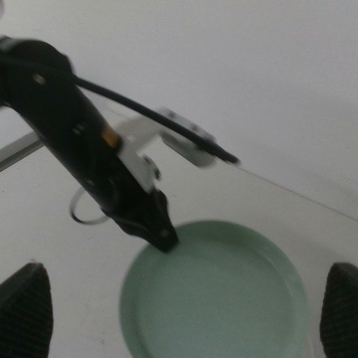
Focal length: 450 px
1. what's the side-to-side gap from the fingers to the mint bowl at (218, 292)
right: 0.050 m
2. How far does the hand need to go straight ahead to be even with the mint bowl at (218, 292)?
about 0.304 m
